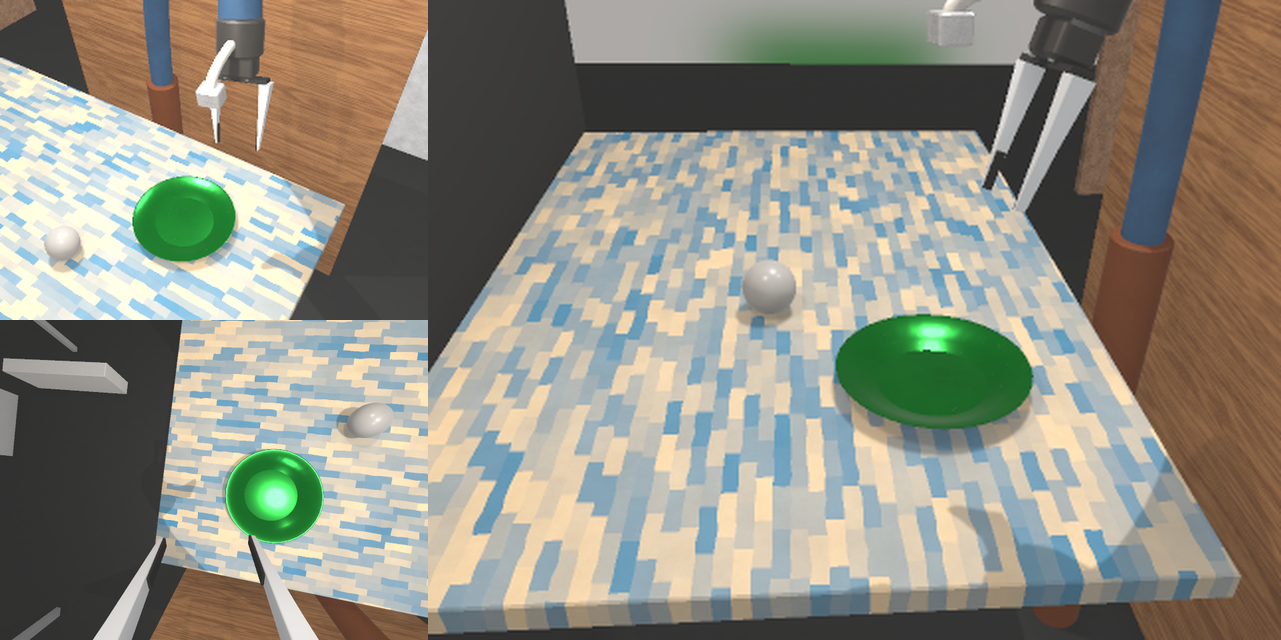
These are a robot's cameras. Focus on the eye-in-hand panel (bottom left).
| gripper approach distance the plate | 22.9 cm |
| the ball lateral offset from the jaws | right by 30.2 cm |
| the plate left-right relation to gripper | right |
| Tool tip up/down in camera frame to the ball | up |
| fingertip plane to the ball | 20.7 cm |
